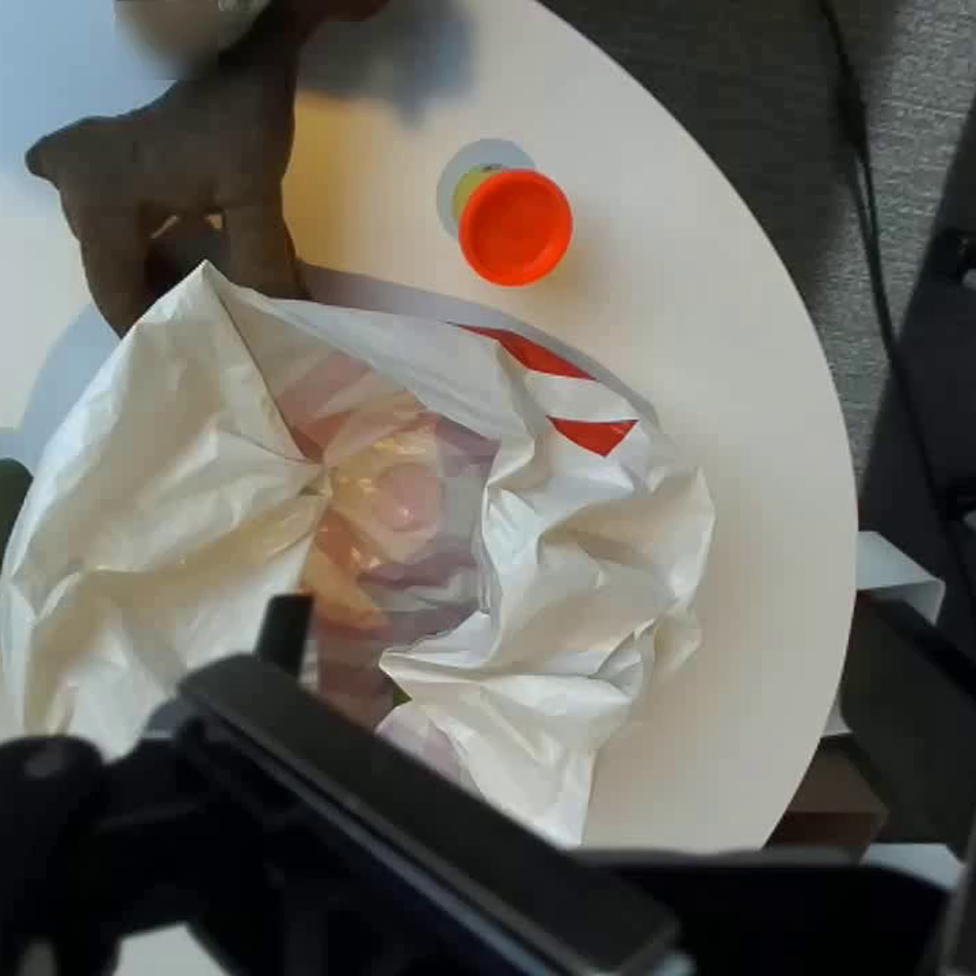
> Shifting the brown moose which way, left or right in the camera view, would widen the horizontal gap between it and the red-orange lid? Return JSON.
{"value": "left"}
> Of the brown moose or the red-orange lid, which one would someone be wrong to call the one on the right in this photo? Return JSON.
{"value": "the brown moose"}
> From the middle of the image, which direction, left or right, should a sideways sweep go so that it meets the white plastic bag at (136, 529) on its way to the border? Return JSON.
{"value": "left"}
